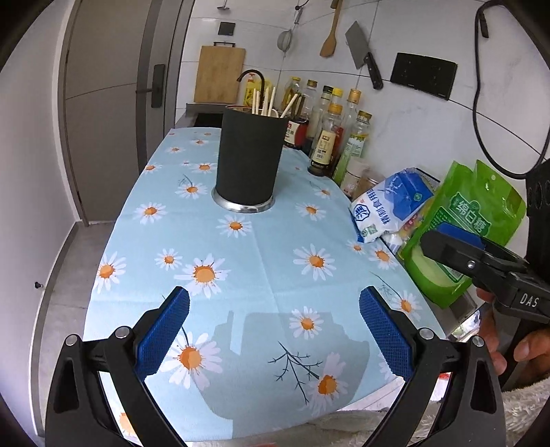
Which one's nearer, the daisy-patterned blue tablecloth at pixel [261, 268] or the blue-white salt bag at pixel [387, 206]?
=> daisy-patterned blue tablecloth
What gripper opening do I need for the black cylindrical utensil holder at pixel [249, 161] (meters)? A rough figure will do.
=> 0.10
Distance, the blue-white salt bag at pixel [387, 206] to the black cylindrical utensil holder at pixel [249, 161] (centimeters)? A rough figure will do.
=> 27
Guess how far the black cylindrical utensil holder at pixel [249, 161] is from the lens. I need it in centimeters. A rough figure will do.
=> 31
